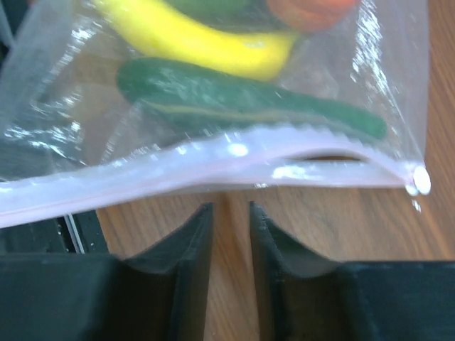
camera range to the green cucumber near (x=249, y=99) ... 7.7 inches
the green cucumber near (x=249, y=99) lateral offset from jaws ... right 0.5 inches
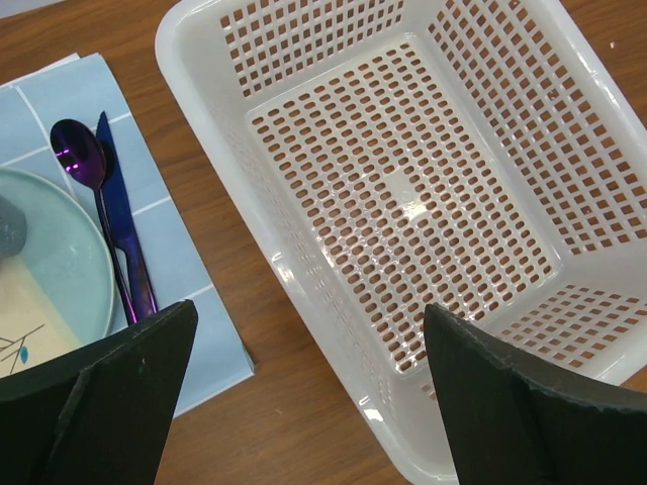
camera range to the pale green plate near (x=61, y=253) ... 12.1 inches
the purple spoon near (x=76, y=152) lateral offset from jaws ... left 7.6 inches
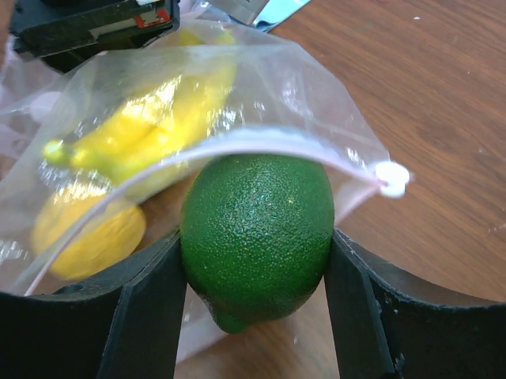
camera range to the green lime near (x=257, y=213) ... 4.3 inches
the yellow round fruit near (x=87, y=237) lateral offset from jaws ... left 3.7 inches
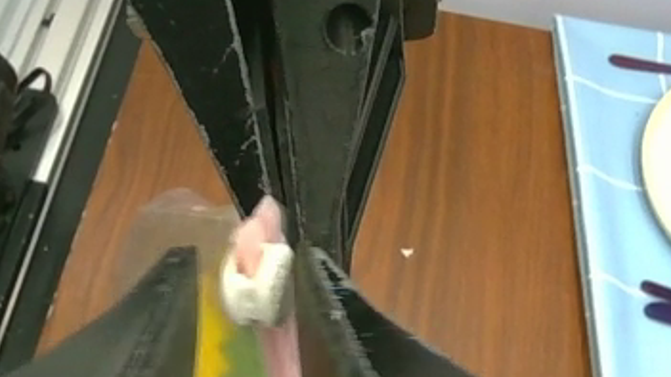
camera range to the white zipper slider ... 5.6 inches
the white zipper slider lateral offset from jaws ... right 0.1 inches
